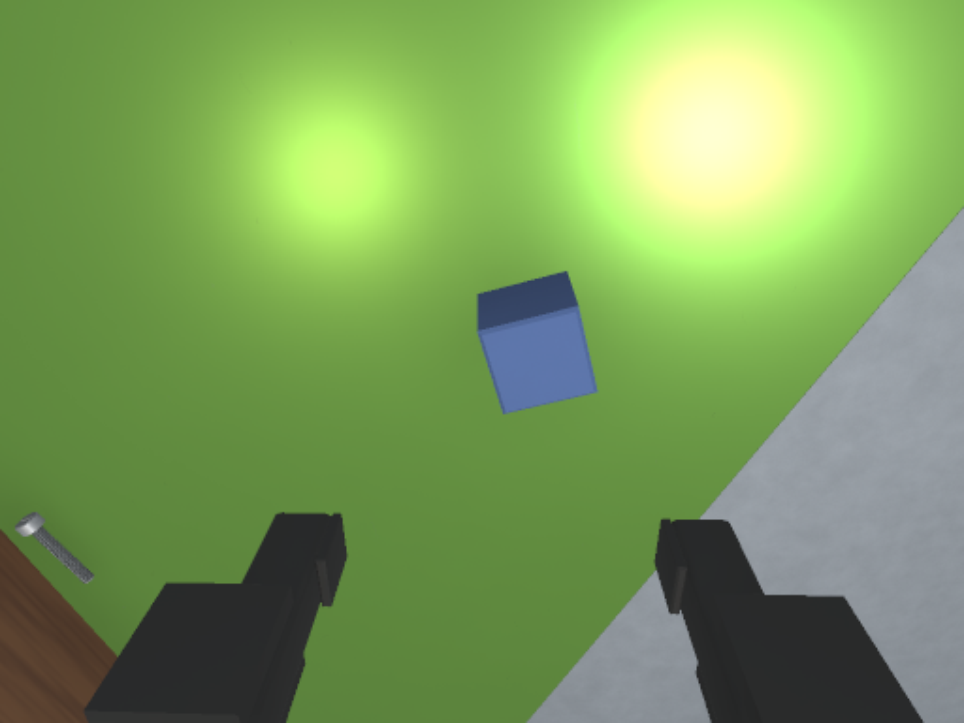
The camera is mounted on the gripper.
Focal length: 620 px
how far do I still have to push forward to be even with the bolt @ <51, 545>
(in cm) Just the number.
8.7
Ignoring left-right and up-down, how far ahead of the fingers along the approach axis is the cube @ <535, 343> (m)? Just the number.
0.063
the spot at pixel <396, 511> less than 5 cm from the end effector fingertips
No.
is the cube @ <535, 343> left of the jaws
No.
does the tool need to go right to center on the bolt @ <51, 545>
No.
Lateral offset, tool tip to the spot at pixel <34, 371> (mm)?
172 to the left
